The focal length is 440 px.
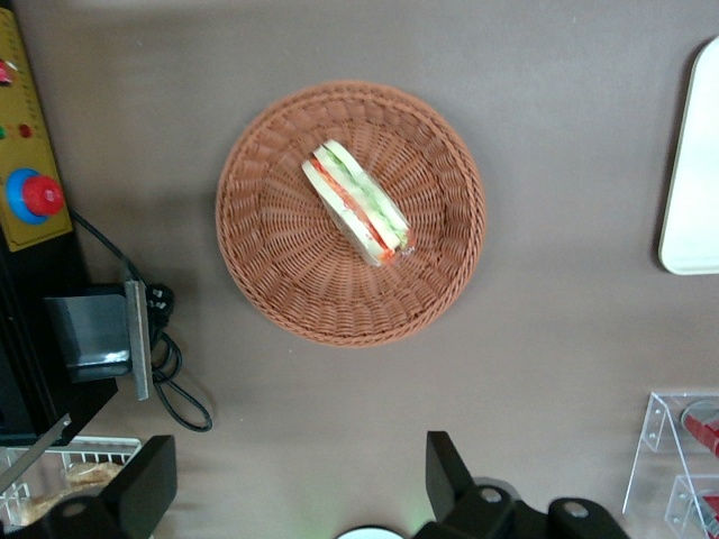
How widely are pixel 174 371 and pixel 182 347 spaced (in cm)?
3.3

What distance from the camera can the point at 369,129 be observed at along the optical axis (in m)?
0.478

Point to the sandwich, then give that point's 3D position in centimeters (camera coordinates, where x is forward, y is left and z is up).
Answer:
[357, 204], at (42.6, 0.5, 6.8)

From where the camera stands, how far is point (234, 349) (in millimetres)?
588

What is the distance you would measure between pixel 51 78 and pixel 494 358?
2.059ft

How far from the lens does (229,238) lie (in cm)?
48.1

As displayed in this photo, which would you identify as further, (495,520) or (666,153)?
(666,153)

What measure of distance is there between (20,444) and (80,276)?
0.194 meters

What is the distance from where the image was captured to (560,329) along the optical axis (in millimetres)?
571

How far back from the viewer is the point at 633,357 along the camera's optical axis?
0.583 meters

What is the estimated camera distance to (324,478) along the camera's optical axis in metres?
0.658

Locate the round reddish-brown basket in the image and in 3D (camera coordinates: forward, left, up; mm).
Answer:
[270, 280], at (525, 111, -6)

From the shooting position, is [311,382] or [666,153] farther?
[311,382]

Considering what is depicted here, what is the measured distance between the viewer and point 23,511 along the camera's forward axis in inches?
22.57

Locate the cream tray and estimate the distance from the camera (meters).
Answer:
(697, 168), 0.495 meters

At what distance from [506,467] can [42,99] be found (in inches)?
30.19

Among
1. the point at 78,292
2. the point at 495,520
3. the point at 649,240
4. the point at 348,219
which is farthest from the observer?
the point at 649,240

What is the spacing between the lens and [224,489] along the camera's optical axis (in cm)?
66.9

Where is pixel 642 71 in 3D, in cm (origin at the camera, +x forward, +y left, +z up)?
(46.9, -30.3, 22.1)

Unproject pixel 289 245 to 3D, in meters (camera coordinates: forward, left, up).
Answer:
(0.523, 0.088, 0.036)
